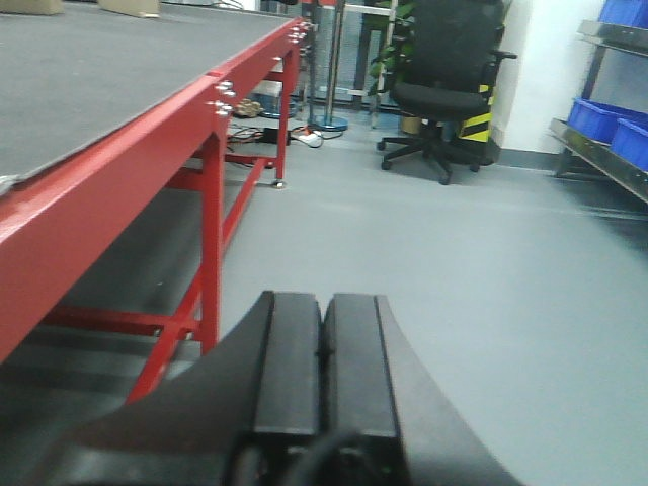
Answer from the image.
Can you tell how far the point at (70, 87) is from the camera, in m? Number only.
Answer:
0.67
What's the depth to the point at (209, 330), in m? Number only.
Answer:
1.25
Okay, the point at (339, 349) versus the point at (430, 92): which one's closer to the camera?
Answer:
point at (339, 349)
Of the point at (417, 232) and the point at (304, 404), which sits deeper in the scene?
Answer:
point at (417, 232)
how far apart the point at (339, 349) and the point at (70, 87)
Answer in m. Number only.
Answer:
0.69
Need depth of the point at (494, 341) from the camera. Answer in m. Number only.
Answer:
1.56
